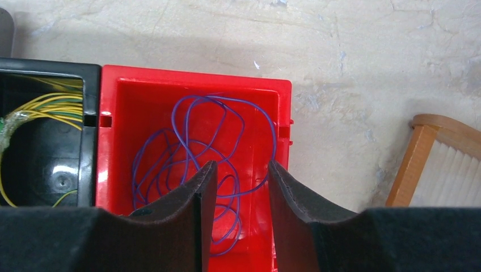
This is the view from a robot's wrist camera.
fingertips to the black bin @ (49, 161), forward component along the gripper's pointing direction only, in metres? Approx. 0.037 m
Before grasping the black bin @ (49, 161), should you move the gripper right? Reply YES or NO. NO
